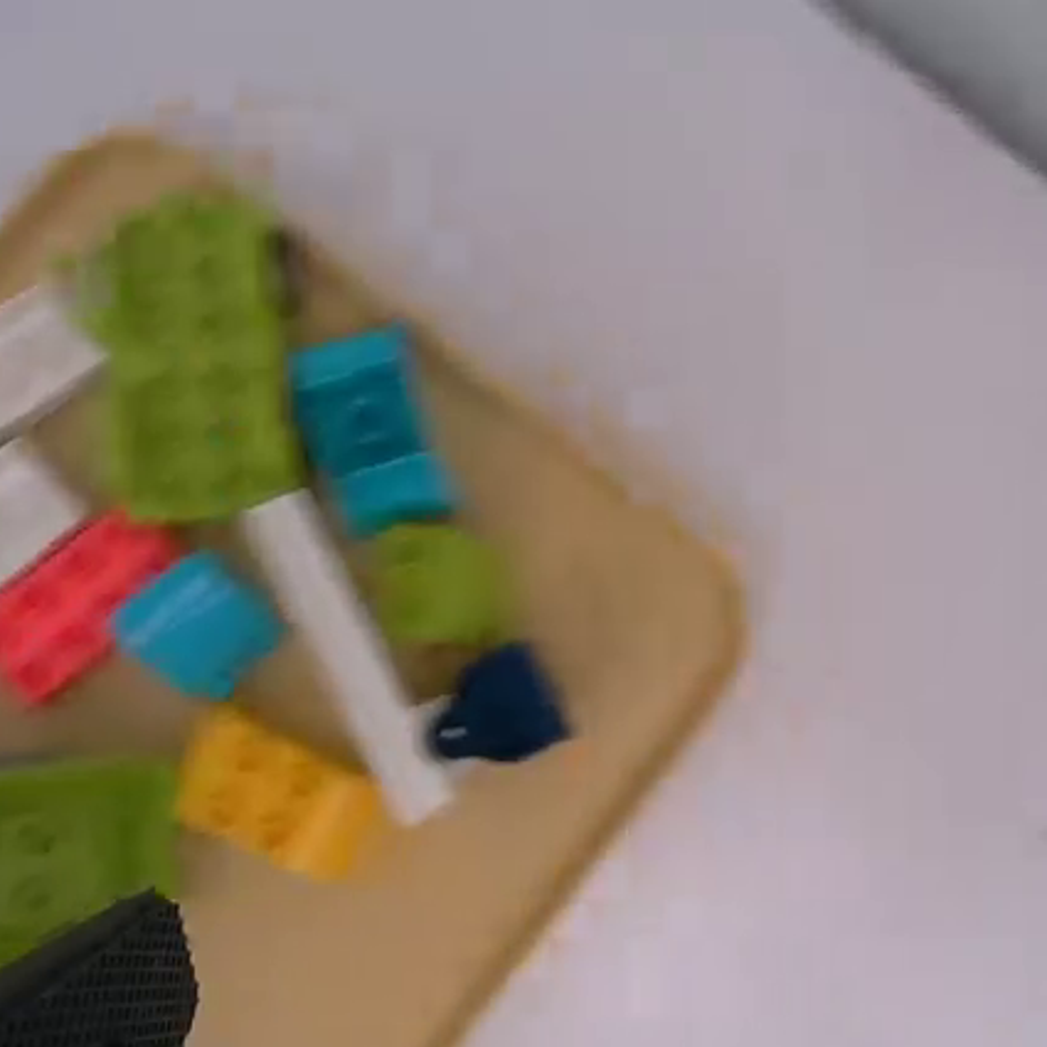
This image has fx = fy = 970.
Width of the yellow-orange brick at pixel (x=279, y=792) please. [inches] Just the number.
1.4
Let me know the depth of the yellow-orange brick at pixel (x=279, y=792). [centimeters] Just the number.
28.1
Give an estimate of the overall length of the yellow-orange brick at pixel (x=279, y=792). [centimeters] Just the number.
6.1
